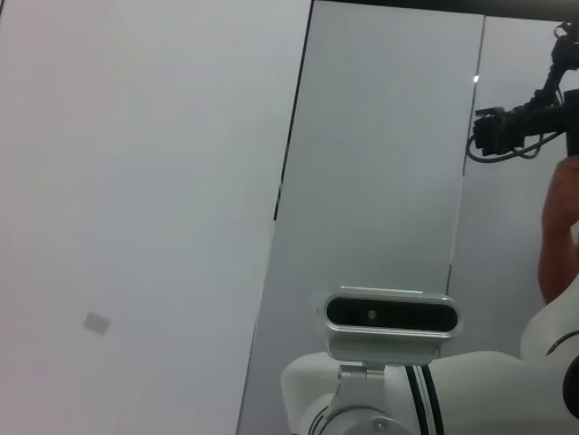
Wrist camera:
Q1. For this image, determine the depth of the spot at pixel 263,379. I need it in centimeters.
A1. ~140.7 centimeters

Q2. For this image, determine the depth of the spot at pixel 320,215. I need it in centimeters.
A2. ~149.1 centimeters

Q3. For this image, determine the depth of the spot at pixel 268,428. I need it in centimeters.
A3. ~138.0 centimeters

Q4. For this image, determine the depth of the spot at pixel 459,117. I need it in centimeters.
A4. ~156.2 centimeters

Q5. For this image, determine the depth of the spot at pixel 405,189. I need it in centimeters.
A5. ~151.4 centimeters

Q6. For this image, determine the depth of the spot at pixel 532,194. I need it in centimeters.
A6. ~150.3 centimeters

